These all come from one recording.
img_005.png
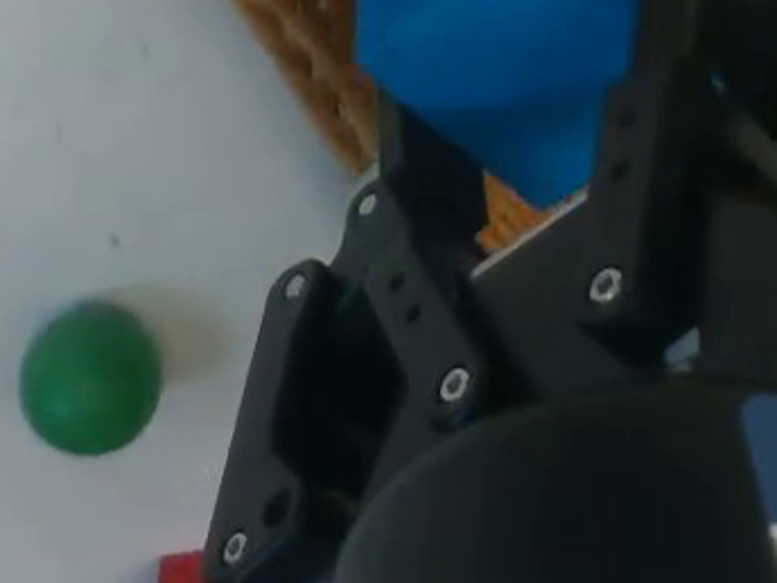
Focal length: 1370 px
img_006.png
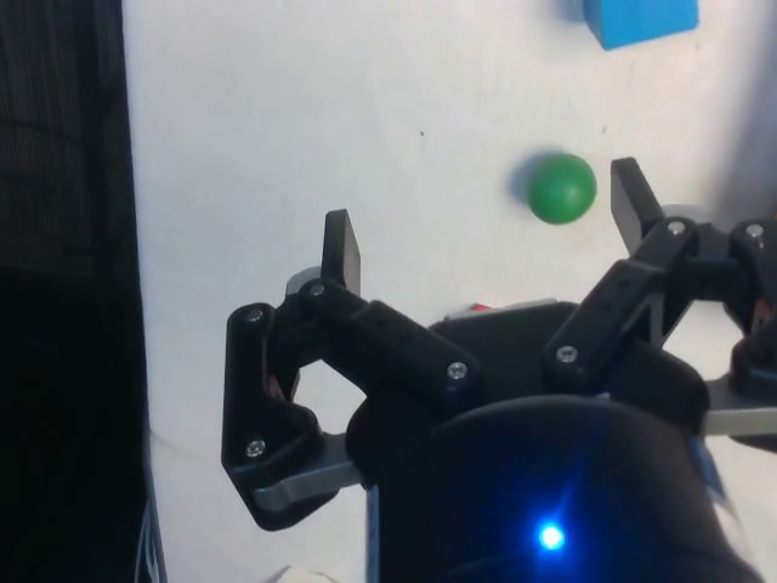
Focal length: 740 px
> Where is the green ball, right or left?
right
